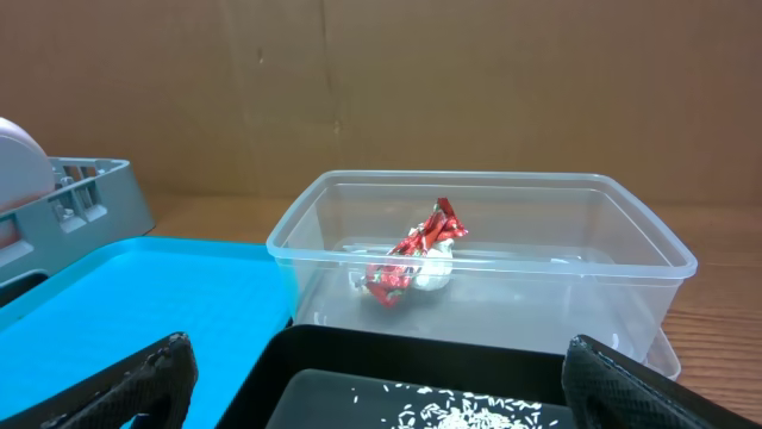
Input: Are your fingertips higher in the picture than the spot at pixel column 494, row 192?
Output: no
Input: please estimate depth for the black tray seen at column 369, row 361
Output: around 30.6 cm
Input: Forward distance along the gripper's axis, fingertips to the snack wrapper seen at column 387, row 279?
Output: around 17.6 cm
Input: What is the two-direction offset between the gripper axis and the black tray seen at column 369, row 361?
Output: left: 0.7 cm and down: 16.3 cm
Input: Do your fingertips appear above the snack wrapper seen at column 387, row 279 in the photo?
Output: no
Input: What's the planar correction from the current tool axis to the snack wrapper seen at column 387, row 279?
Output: right: 0.6 cm and down: 9.7 cm
